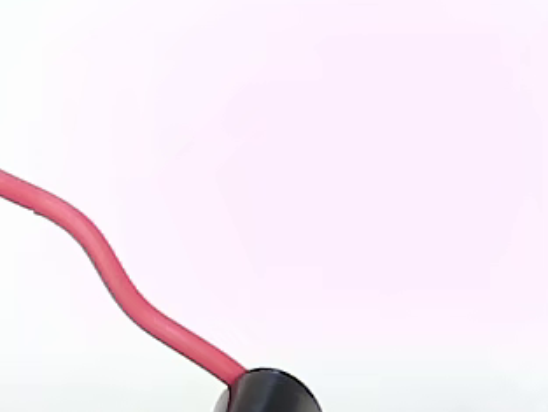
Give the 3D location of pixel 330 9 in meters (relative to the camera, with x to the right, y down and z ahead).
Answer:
(0.012, -0.044, 0.270)

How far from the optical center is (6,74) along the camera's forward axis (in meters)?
0.267

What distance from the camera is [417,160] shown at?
10.05 inches

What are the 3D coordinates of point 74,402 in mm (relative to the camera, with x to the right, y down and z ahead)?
(-41, 40, 238)

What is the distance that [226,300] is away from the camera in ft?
0.803

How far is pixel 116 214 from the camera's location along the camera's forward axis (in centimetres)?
25.2

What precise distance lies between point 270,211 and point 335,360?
3.5cm

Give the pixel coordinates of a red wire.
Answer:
(88, 232)

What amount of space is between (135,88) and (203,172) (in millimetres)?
26

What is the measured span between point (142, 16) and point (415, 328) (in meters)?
0.094

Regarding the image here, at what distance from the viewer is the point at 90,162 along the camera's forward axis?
258 mm

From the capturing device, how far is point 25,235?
25.2 centimetres

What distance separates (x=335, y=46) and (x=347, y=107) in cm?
1.5

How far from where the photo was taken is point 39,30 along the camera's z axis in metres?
0.271

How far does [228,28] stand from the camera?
10.60 inches
